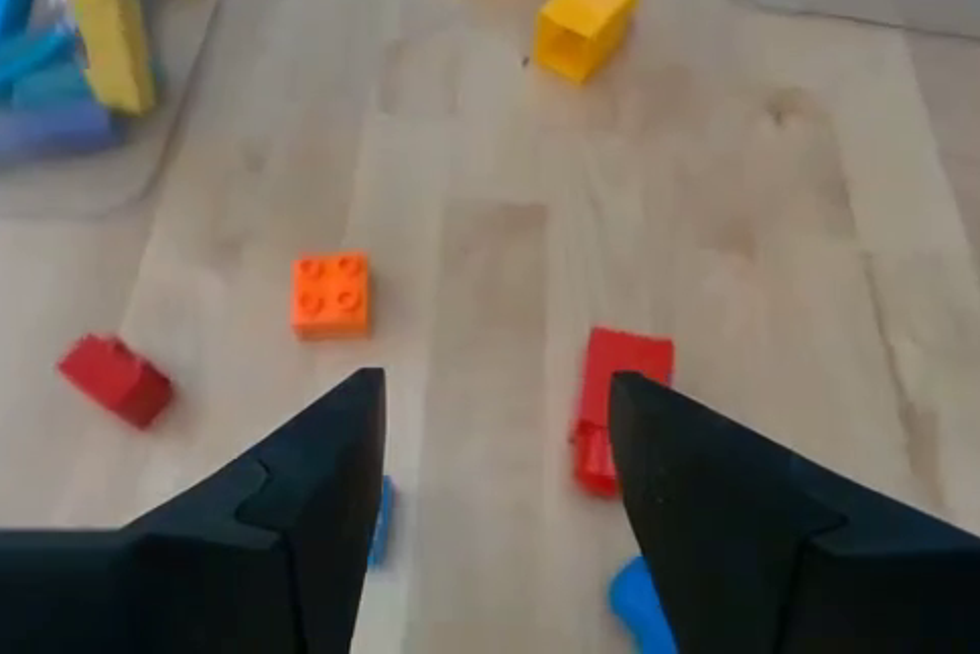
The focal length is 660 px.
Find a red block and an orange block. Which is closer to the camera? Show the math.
Red block: at (114, 376), depth ≈ 24.9 cm
Orange block: at (331, 277), depth ≈ 27.7 cm
Depths: 24.9 < 27.7
Closer: red block
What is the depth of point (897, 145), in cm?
31.5
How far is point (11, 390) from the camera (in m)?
0.282
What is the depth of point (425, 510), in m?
0.251
